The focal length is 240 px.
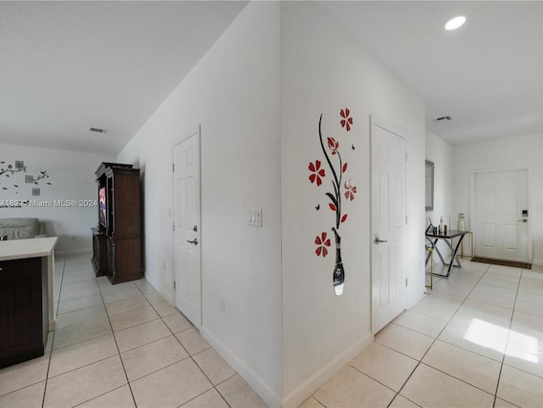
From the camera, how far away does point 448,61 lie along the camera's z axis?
235 cm

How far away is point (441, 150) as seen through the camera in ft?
16.6

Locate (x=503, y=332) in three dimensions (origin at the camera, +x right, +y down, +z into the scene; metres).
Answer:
(2.32, 1.28, 2.30)

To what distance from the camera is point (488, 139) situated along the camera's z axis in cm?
511

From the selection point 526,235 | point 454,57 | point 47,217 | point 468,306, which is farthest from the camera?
point 47,217

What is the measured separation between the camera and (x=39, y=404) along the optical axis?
1.65m

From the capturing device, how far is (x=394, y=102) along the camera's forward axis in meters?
2.55

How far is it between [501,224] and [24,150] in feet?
36.2

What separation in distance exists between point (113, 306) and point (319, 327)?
9.17ft

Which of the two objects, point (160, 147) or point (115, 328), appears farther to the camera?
point (160, 147)

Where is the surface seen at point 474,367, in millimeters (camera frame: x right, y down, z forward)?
(1620, 1296, 1842)

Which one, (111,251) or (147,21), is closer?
(147,21)

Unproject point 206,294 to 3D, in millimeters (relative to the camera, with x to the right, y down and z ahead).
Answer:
(-604, 855, 2301)

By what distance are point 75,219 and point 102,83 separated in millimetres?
5058

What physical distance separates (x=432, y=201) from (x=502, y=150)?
7.09ft

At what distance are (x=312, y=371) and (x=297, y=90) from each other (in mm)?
1913

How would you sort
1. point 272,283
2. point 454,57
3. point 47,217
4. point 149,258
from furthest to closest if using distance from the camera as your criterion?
1. point 47,217
2. point 149,258
3. point 454,57
4. point 272,283

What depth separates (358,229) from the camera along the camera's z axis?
2.06 m

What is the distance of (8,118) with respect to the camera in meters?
3.98

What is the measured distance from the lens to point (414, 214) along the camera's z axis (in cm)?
296

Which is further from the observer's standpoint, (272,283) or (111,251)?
(111,251)

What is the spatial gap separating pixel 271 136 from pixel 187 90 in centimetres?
167

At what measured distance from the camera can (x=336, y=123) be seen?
186cm
